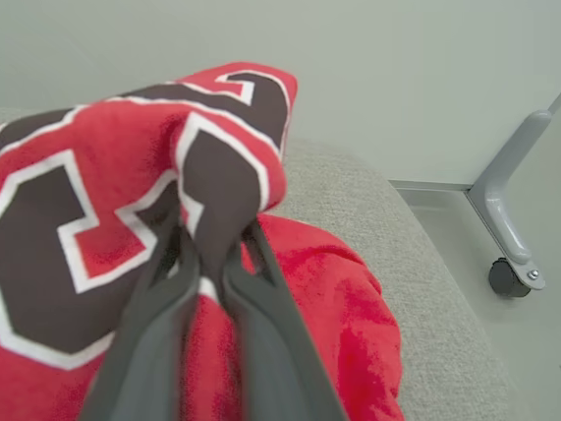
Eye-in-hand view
Q: I need to know if the spot at (270, 13) is closer than 12 in to the camera.
A: nope
Q: Looking at this photo, what's the depth of the spot at (429, 37) in inches?
A: 24.7
Q: How far back from the lens is the spot at (52, 91) in inches?
A: 21.4
Q: Find the depth of the spot at (361, 109). (Unit: inches)
A: 27.1
Q: From where the camera sits, does the spot at (74, 81) lie nearer than the spot at (382, 198)?
A: nope
Q: The spot at (161, 59) — depth in inches?
A: 21.6
Q: Can you measure the spot at (361, 109) to the spot at (52, 91) in inches?
A: 16.2
